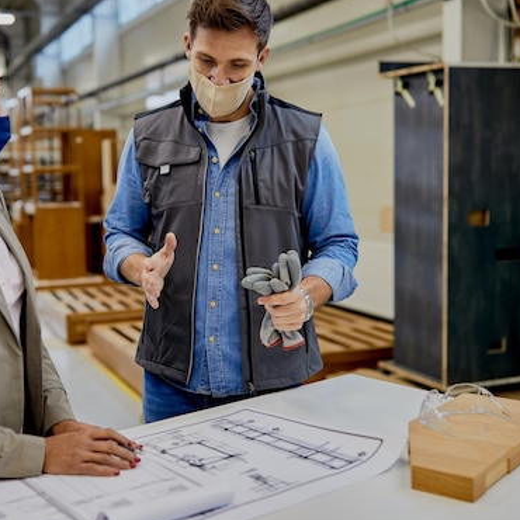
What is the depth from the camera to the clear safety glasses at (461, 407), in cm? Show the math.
Edge pixels: (418, 419), (515, 419)
True size across the view ≈ 19.7 cm
Size in the image = 515 - 418 = 97 px
Focal length ≈ 730 px
Distance from the camera = focal length × true size / size in the image = 730 × 19.7 / 97 = 148.3 cm
